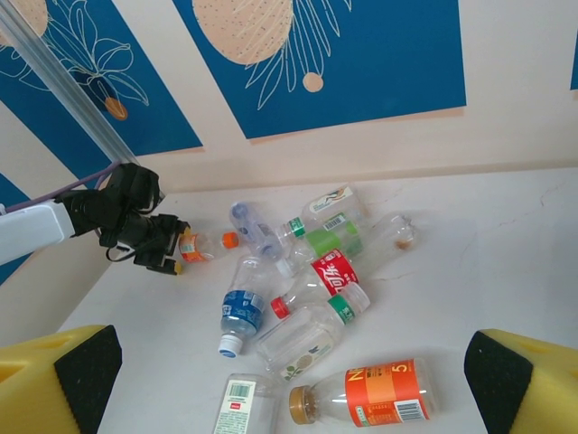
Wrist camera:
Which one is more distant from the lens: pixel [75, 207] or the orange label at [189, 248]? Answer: orange label at [189, 248]
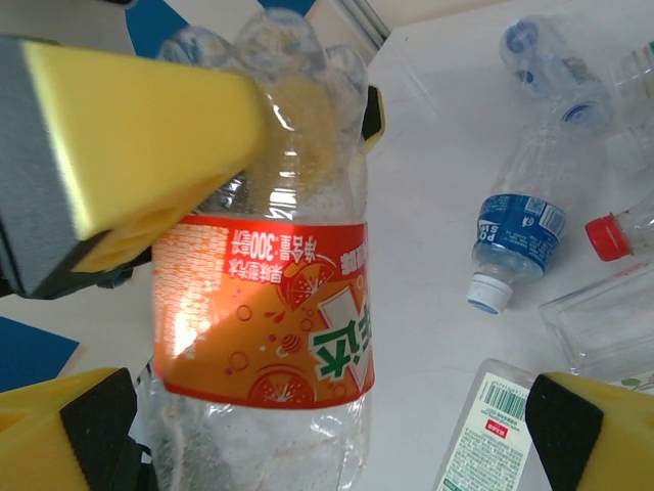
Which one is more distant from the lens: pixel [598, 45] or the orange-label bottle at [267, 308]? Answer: pixel [598, 45]
